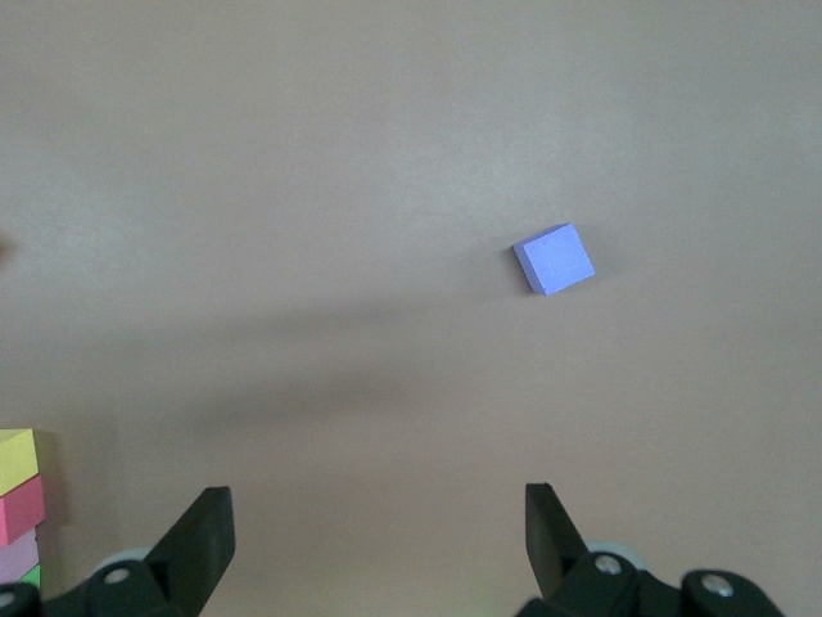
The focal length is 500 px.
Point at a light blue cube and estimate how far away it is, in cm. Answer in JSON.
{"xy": [552, 256], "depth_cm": 53.2}
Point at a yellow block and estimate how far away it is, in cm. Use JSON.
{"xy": [18, 456], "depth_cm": 59.9}
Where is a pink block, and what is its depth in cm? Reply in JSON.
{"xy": [23, 555], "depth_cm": 61.4}
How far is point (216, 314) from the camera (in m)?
0.604
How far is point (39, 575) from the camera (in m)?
0.652
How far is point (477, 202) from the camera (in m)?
0.583
